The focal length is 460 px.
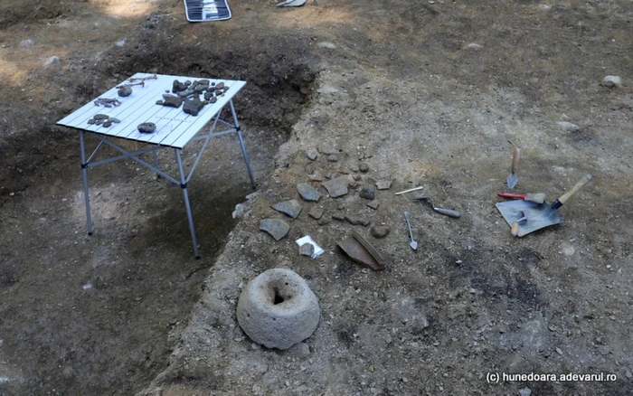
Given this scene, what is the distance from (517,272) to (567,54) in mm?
4239

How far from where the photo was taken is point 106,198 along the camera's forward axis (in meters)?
5.38

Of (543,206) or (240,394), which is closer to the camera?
(240,394)

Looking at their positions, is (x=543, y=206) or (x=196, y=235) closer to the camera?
(x=543, y=206)

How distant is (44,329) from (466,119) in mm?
4698

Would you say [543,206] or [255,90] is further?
[255,90]

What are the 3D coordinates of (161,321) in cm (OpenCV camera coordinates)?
(-135, 107, 397)

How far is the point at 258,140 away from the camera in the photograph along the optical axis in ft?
19.9

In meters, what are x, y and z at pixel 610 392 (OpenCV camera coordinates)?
(1.88, 1.25, 2.92)

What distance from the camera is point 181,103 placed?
4293 mm

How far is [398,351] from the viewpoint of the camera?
3.21 m

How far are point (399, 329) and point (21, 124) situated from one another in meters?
5.08

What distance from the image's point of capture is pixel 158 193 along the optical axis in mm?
5422

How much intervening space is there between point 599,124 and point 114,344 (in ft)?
18.0

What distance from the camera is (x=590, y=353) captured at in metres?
3.11

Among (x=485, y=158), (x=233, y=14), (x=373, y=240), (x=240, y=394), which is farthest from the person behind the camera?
(x=233, y=14)

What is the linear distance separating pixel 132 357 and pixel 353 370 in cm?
188

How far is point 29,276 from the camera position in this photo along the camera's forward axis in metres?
4.52

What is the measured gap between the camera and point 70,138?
5.85 metres

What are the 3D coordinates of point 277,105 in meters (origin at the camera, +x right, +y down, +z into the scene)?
(-0.53, -1.24, 6.11)

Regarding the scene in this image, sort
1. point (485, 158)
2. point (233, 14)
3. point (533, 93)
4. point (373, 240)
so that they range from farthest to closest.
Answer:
point (233, 14) > point (533, 93) > point (485, 158) > point (373, 240)

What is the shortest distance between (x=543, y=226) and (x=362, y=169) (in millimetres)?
1684

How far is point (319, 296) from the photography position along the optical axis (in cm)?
349
